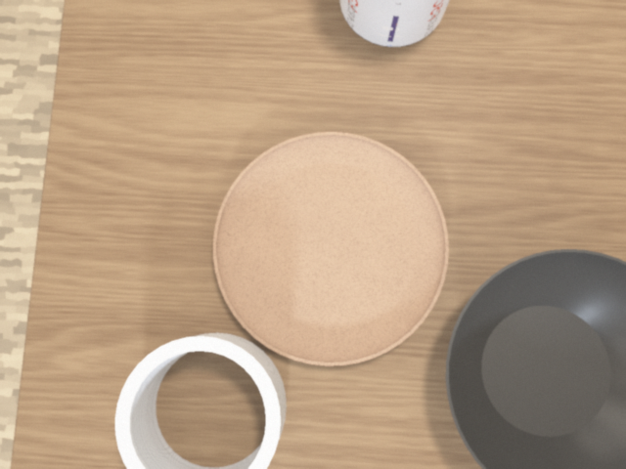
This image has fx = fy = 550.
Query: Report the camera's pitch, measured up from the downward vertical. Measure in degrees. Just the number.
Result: 8
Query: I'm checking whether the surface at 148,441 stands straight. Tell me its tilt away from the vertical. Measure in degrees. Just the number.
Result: 0
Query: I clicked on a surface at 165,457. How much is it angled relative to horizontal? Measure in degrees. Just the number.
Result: 90
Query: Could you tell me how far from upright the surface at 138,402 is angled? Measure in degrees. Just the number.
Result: 0
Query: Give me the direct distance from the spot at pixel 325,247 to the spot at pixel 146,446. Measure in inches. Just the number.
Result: 6.3
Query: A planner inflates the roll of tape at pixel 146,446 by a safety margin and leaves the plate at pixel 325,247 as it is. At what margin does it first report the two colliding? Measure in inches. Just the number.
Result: 0.2
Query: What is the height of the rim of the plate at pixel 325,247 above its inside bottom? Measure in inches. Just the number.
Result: 0.4
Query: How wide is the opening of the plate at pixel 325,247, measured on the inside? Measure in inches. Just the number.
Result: 5.7
